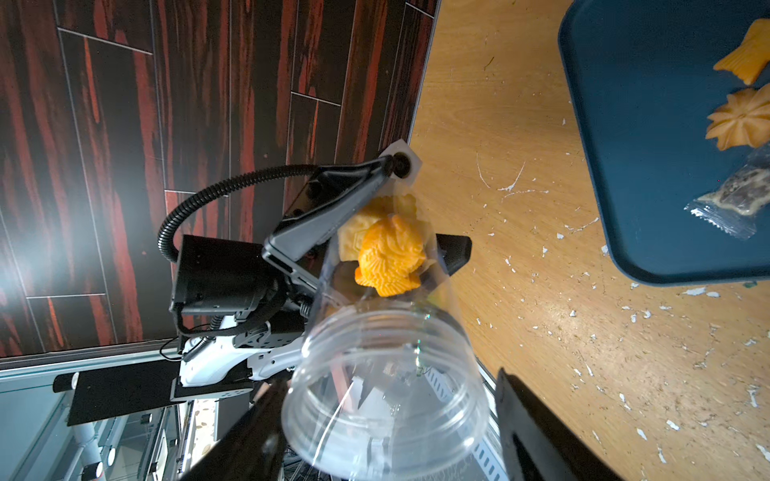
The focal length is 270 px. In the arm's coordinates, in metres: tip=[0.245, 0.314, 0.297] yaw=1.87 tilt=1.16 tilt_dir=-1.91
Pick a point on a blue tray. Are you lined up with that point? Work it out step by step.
Blue tray: at (643, 52)
Going straight down, the gripper lands at: (391, 391)
Gap right in the image ≈ -0.008 m, ignoring height (the point only appears right of the landing spot because of the viewpoint)
Gap up in the image ≈ 0.239 m
Image right, in the arm's axes = (cos(yaw), sin(yaw)) = (cos(1.87), sin(1.87)) = (-0.295, 0.956)
Image up, in the arm's axes = (-sin(yaw), cos(yaw)) = (-0.956, -0.295)
Move = gap right × image right + gap up × image up = -0.008 × (-0.295, 0.956) + 0.239 × (-0.956, -0.295) = (-0.226, -0.078) m
Goal = tip + move = (0.245, 0.314) + (-0.226, -0.078) = (0.019, 0.236) m
Length of the move = √((-0.226)² + (-0.078)²) = 0.239 m
Lined up (within 0.02 m)? 0.239 ≥ 0.02, so no
